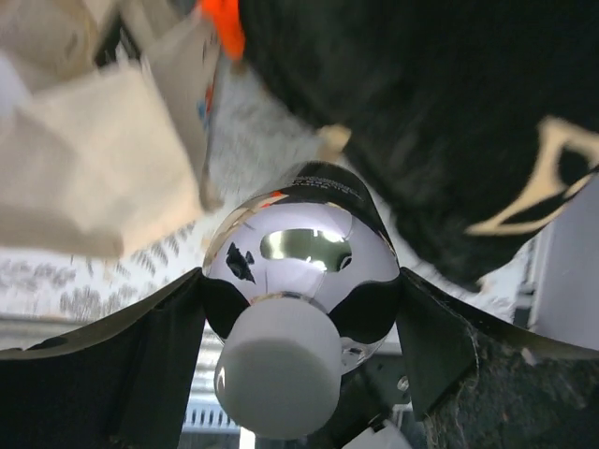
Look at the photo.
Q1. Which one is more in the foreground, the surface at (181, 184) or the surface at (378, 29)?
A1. The surface at (378, 29).

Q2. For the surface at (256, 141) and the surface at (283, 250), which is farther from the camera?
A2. The surface at (256, 141).

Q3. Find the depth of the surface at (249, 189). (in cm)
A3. 44.3 centimetres.

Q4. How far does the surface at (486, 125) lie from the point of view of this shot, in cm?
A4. 27.1 centimetres.

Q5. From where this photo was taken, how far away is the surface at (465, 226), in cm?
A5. 34.3 centimetres.

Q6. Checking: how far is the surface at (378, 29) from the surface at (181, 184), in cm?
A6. 21.7 centimetres.

